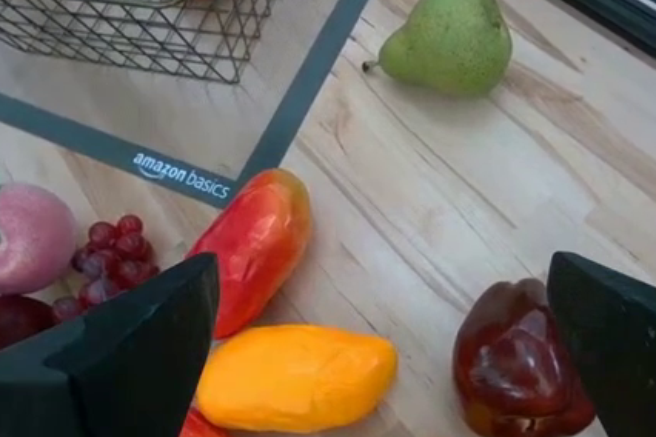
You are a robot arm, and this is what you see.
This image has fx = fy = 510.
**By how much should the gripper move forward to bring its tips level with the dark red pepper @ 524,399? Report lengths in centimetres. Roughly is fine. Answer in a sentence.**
Along where the gripper points, the separation between its tips and the dark red pepper @ 524,399 is 9 cm.

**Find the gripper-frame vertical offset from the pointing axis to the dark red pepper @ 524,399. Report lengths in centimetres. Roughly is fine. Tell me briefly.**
It's 12 cm down.

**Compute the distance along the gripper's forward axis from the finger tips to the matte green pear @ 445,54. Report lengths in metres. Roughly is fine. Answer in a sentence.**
Along the tool axis, the matte green pear @ 445,54 sits beyond the tool tip by 0.26 m.

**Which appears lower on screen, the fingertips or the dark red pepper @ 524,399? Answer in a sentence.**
In the image, the dark red pepper @ 524,399 appears lower than the fingertips.

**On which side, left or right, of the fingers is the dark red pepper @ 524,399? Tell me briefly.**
The dark red pepper @ 524,399 lies to the gripper's right.

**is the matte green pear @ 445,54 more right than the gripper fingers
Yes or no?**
yes

